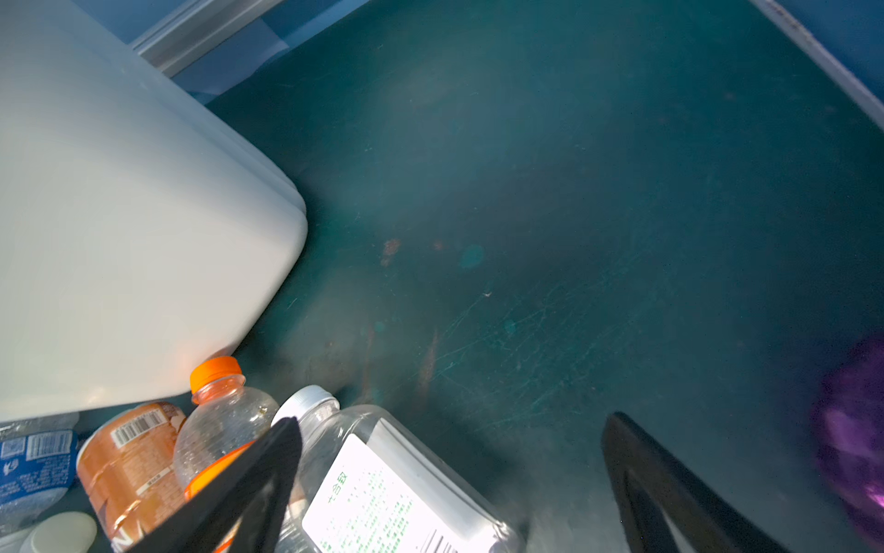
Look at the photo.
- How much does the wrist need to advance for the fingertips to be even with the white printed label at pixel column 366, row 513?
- About 2.6 cm along the axis.
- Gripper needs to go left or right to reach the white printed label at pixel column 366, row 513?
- For the white printed label at pixel column 366, row 513, it's left.
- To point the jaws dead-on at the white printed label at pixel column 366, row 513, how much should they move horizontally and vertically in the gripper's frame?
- The in-plane displacement from the gripper axis to the white printed label at pixel column 366, row 513 amounts to 3.9 cm left and 9.9 cm down.
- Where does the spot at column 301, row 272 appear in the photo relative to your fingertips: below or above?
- The spot at column 301, row 272 appears above the fingertips in the photo.
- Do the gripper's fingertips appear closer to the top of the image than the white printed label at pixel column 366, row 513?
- Yes.
